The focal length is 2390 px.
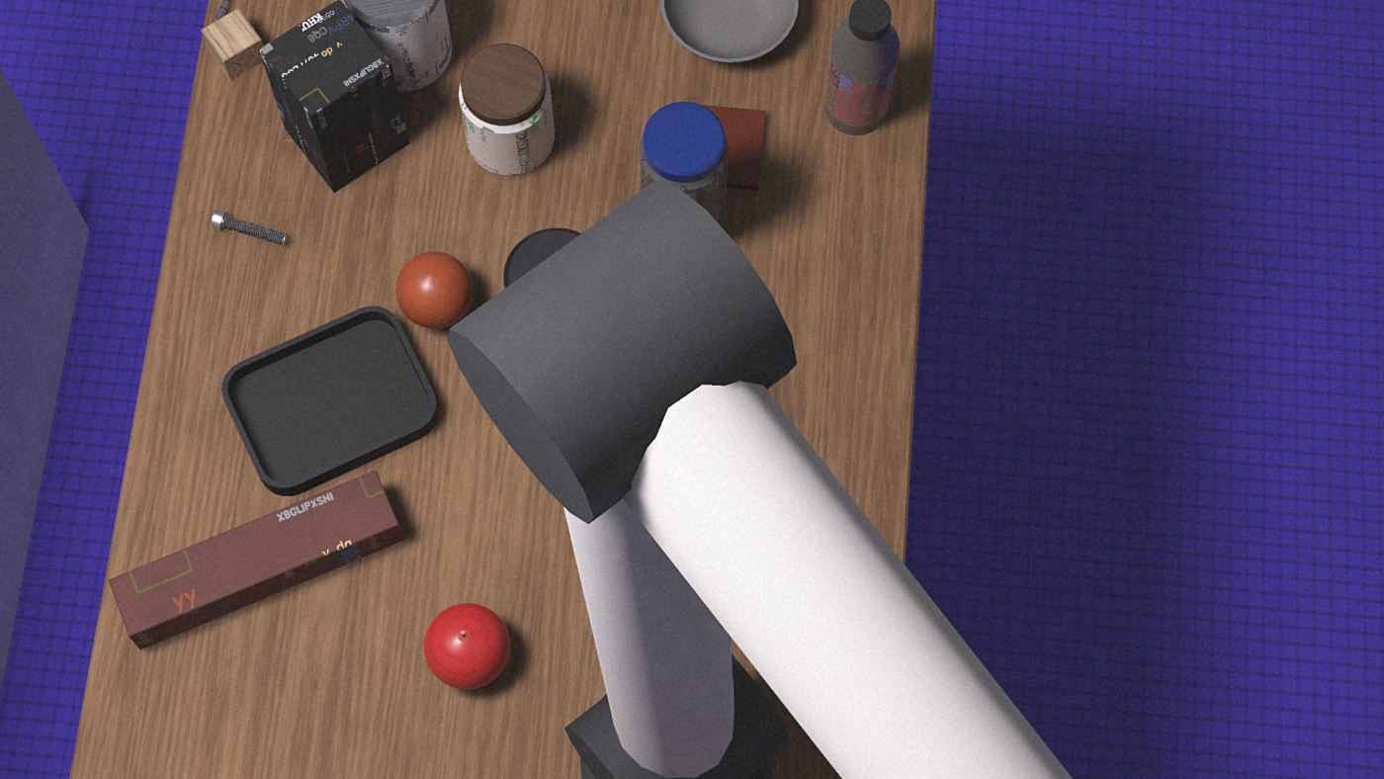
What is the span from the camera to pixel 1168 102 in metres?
2.60

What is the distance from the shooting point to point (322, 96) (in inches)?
66.89

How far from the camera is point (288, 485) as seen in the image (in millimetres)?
1711

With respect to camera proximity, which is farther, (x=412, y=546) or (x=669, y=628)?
(x=412, y=546)

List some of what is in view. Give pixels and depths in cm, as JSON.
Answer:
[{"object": "box", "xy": [336, 95], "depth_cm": 169.9}, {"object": "tray", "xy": [329, 400], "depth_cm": 175.2}]

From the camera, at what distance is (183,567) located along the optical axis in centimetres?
167.0

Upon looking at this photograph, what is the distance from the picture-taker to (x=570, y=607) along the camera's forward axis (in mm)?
1702

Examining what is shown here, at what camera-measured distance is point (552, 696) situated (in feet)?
5.51

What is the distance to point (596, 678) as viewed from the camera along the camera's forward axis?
1684mm

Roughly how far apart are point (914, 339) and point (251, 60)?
0.55m

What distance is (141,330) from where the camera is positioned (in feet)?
8.18

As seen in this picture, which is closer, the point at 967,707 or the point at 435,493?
the point at 967,707

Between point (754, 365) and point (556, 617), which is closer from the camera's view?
point (754, 365)

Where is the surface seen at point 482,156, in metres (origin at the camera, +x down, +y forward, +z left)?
(-0.175, 1.797, 0.157)

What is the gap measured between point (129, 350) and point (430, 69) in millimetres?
793

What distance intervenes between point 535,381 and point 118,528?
849 millimetres

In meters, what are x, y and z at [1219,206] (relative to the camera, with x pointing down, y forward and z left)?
(-0.196, 2.556, -0.563)

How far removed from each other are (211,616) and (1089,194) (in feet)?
3.99
